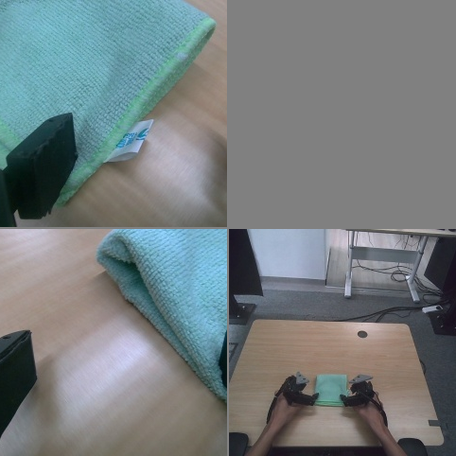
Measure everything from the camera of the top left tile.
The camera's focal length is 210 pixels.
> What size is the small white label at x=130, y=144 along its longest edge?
2.4 centimetres
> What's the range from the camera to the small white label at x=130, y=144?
9.1 centimetres
